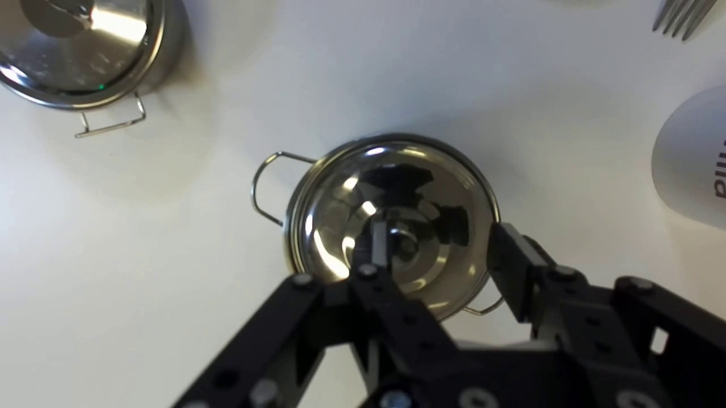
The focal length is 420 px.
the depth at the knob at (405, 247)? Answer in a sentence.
The camera sees the knob at (405, 247) at a depth of 169mm.
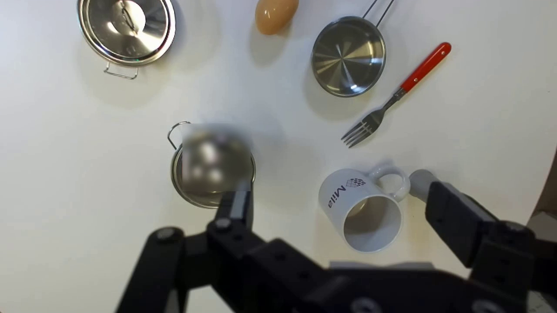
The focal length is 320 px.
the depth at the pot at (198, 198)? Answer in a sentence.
The camera sees the pot at (198, 198) at a depth of 363mm.
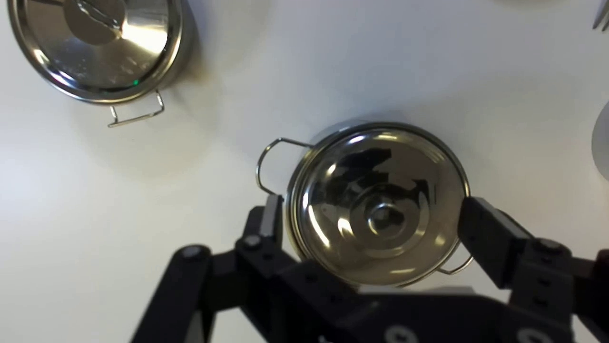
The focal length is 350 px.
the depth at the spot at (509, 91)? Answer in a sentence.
The camera sees the spot at (509, 91) at a depth of 231mm.
